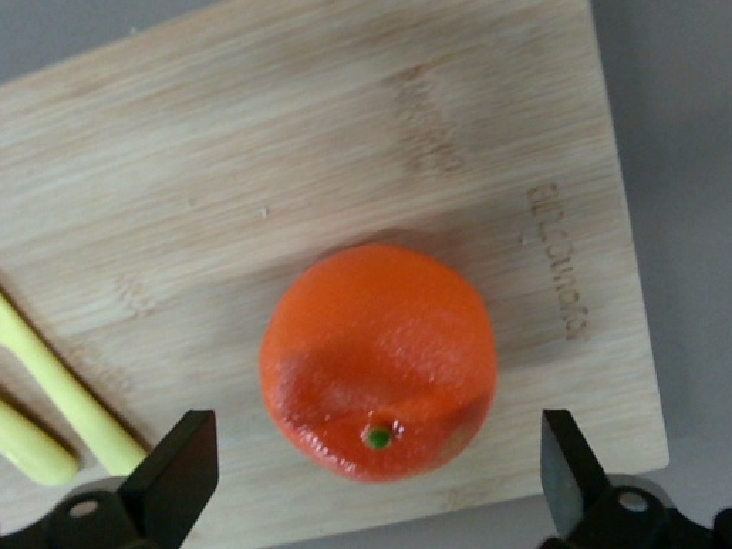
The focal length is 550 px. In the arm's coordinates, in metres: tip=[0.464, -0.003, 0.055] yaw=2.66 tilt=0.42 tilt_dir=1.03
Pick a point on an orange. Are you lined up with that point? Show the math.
Orange: pixel (378, 360)
Where the gripper would land: (380, 422)
Error right in the image ≈ 0.000 m
Error up in the image ≈ 0.025 m
Image right, in the arm's axes = (cos(yaw), sin(yaw)) = (cos(2.66), sin(2.66)) = (-0.886, 0.463)
Image up, in the arm's axes = (-sin(yaw), cos(yaw)) = (-0.463, -0.886)
Move = error right × image right + error up × image up = 0.000 × (-0.886, 0.463) + 0.025 × (-0.463, -0.886) = (-0.012, -0.022) m
Target = tip + move = (0.464, -0.003) + (-0.012, -0.022) = (0.452, -0.025) m
Length of the move = √((-0.012)² + (-0.022)²) = 0.025 m
Lined up (within 0.02 m)? 0.025 ≥ 0.02, so no
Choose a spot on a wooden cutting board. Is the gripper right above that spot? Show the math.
Wooden cutting board: pixel (310, 123)
Where the gripper would land: (380, 422)
Error right in the image ≈ -0.022 m
Error up in the image ≈ 0.075 m
Image right, in the arm's axes = (cos(yaw), sin(yaw)) = (cos(2.66), sin(2.66)) = (-0.886, 0.463)
Image up, in the arm's axes = (-sin(yaw), cos(yaw)) = (-0.463, -0.886)
Move = error right × image right + error up × image up = -0.022 × (-0.886, 0.463) + 0.075 × (-0.463, -0.886) = (-0.015, -0.077) m
Target = tip + move = (0.464, -0.003) + (-0.015, -0.077) = (0.449, -0.080) m
Length of the move = √((-0.015)² + (-0.077)²) = 0.078 m
Lined up (within 0.02 m)? 0.078 ≥ 0.02, so no
